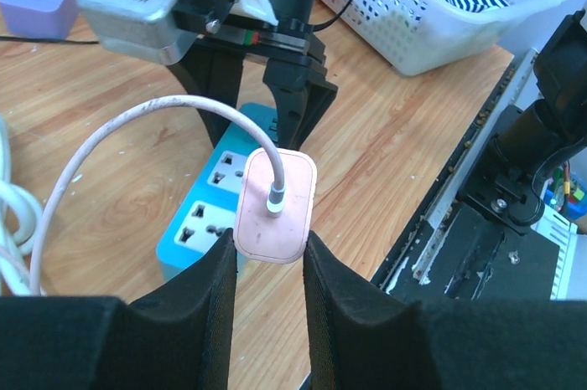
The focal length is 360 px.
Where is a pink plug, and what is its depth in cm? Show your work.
Location: (272, 230)
Opposite edges: (239, 199), (311, 211)
Size in pixels = √((311 - 239)² + (211 - 199)²) = 73 px
Real size ≈ 2.6 cm
Depth = focal length · real size / size in pixels = 360 · 2.6 / 73 = 12.8 cm
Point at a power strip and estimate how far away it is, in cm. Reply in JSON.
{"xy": [205, 216], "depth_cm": 23.2}
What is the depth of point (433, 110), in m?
0.416
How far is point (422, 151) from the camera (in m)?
0.371
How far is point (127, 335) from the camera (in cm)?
4.0
